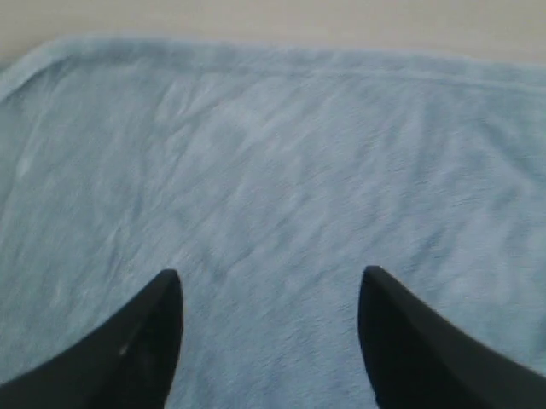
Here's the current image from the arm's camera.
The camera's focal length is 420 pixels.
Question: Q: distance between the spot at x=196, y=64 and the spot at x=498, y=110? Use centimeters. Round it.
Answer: 21 cm

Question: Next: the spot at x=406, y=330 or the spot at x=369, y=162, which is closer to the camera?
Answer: the spot at x=406, y=330

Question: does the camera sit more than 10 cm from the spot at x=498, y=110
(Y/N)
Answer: Y

